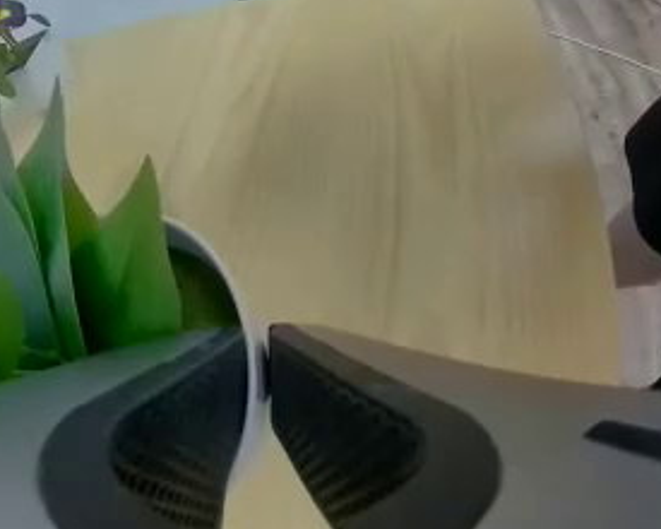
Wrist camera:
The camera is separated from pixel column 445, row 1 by 247 millimeters.
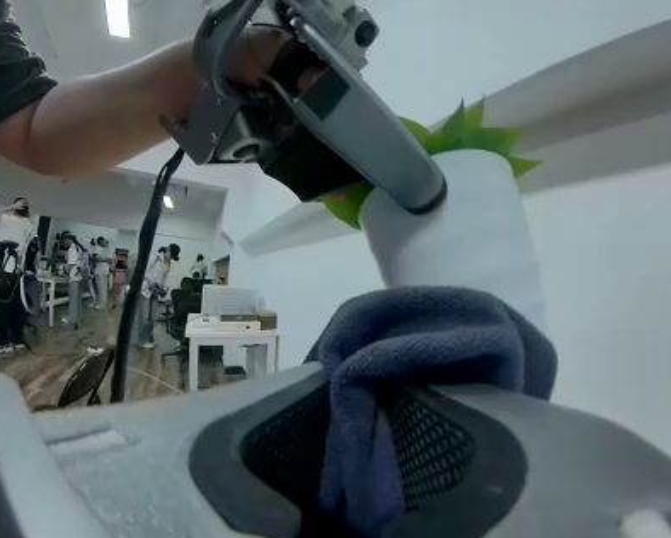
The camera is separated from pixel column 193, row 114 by 134 millimeters.
